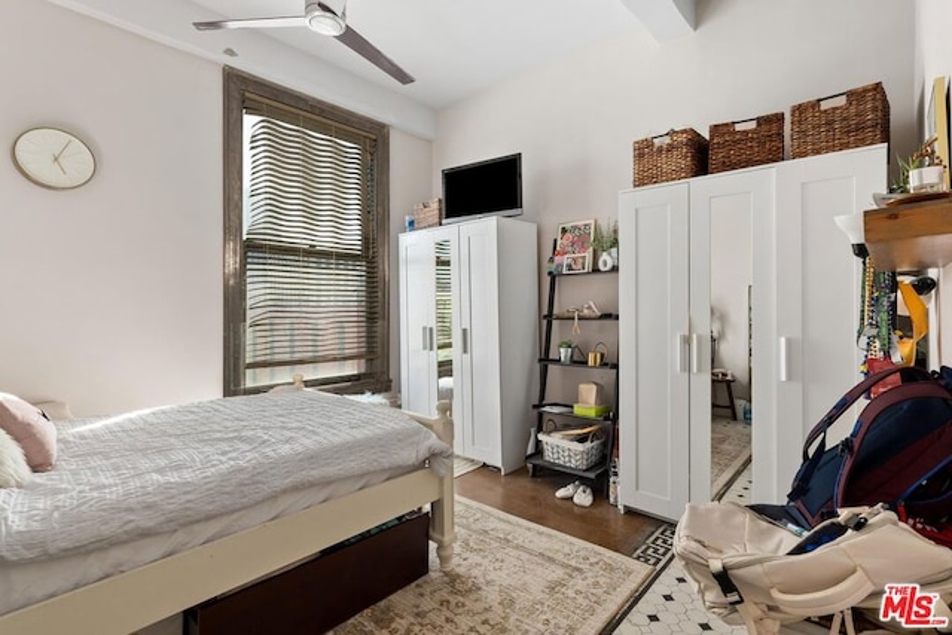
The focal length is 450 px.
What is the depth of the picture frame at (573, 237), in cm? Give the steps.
Edges: (557, 237), (594, 237)
Real size ~ 28.2 cm
Apparent size = 594 - 557 = 37 px
Distance = focal length * real size / apparent size = 450 * 28.2 / 37 = 343.0 cm
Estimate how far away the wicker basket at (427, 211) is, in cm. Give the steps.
Edges: (429, 200), (429, 227)
Real size ~ 23.8 cm
Apparent size = 227 - 200 = 27 px
Distance = focal length * real size / apparent size = 450 * 23.8 / 27 = 396.7 cm
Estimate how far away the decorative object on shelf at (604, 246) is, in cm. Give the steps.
Edges: (606, 221), (605, 271)
Real size ~ 36.2 cm
Apparent size = sqrt((606 - 605)**2 + (271 - 221)**2) = 50 px
Distance = focal length * real size / apparent size = 450 * 36.2 / 50 = 325.8 cm
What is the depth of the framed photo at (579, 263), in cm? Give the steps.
Edges: (562, 261), (593, 261)
Real size ~ 22.3 cm
Apparent size = 593 - 562 = 31 px
Distance = focal length * real size / apparent size = 450 * 22.3 / 31 = 323.7 cm
